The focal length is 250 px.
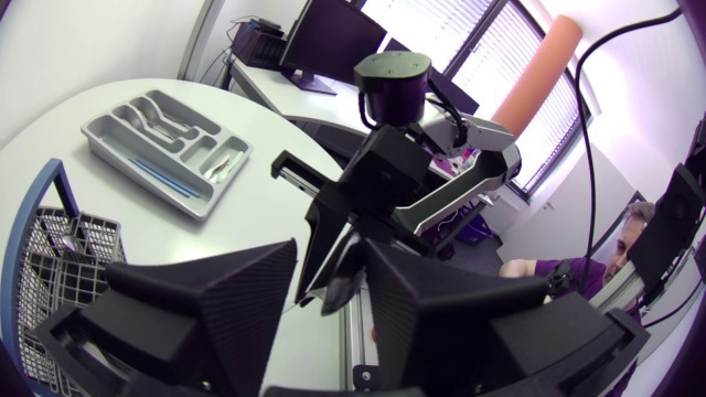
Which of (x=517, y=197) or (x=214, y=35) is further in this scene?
(x=517, y=197)

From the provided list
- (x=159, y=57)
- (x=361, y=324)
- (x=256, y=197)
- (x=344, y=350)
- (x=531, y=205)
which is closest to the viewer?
(x=344, y=350)

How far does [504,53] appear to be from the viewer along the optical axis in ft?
6.56

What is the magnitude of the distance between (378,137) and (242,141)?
1.709ft

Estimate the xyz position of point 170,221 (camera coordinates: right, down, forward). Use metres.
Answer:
(-0.304, 0.073, 0.362)

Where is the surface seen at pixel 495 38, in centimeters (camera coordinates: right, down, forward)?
(159.4, -147.8, 193.2)

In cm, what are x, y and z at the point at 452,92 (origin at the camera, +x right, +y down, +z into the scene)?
(82.2, -65.6, 165.7)

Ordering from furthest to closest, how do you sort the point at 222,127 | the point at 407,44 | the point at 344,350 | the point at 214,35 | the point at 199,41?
the point at 407,44, the point at 214,35, the point at 199,41, the point at 222,127, the point at 344,350

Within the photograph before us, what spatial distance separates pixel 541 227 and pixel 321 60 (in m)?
3.16

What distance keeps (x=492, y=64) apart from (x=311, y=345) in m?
2.82

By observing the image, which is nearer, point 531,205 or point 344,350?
point 344,350

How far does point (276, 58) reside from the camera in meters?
1.25

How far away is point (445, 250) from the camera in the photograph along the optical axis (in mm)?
2048

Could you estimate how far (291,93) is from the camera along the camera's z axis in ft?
3.81

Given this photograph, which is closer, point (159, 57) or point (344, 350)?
point (344, 350)

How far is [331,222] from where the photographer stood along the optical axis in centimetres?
18.3

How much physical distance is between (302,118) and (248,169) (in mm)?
490

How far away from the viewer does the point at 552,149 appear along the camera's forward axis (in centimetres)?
249.7

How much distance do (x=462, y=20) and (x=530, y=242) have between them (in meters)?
2.76

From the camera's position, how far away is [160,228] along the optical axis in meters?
0.34

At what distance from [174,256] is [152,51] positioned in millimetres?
907

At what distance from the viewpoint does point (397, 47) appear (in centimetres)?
148.2

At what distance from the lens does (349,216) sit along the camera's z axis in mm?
205
